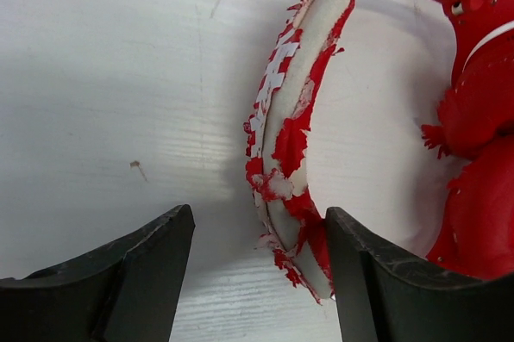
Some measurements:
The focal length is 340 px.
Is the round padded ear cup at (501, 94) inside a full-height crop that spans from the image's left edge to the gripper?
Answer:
no
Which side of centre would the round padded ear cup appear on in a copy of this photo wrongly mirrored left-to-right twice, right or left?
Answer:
right
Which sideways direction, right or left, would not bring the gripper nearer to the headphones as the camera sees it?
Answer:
left
